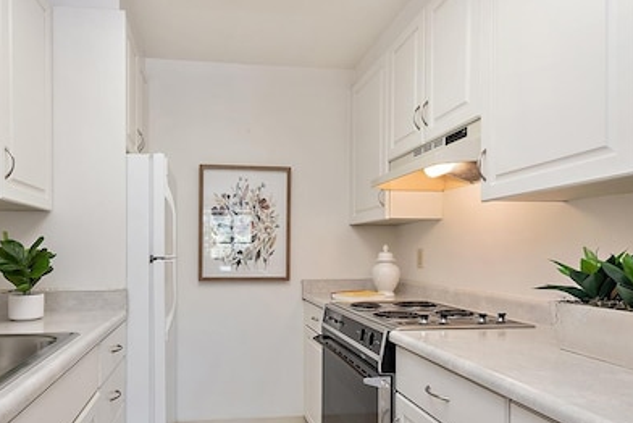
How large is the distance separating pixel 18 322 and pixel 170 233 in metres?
0.83

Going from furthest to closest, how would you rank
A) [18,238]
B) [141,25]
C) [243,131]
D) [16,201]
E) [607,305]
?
[243,131] > [141,25] > [18,238] > [16,201] > [607,305]

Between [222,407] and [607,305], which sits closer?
[607,305]

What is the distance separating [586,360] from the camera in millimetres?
1140

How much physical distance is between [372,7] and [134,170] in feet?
4.84

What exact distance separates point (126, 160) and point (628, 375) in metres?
1.88

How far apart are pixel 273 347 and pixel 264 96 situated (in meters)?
1.70

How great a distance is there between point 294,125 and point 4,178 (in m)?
1.94

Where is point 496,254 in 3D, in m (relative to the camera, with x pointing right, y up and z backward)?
(0.79, -0.21, -2.08)

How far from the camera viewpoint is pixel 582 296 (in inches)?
49.8

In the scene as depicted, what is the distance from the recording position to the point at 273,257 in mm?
2861

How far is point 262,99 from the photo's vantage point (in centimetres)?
297

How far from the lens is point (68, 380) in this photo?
102 centimetres

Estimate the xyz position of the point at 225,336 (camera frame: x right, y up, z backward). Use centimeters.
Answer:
(-61, -83, -272)

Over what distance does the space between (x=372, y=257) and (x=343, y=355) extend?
129cm

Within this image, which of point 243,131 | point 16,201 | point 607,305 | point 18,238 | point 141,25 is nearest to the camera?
point 607,305

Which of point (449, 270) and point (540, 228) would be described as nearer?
point (540, 228)

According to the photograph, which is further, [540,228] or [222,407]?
[222,407]

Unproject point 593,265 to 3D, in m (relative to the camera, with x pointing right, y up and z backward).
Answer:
(0.71, -0.15, -1.25)

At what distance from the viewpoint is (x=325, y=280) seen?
2.95 meters

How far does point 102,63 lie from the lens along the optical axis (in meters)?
1.94

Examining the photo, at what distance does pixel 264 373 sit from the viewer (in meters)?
2.75

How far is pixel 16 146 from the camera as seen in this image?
1486 millimetres
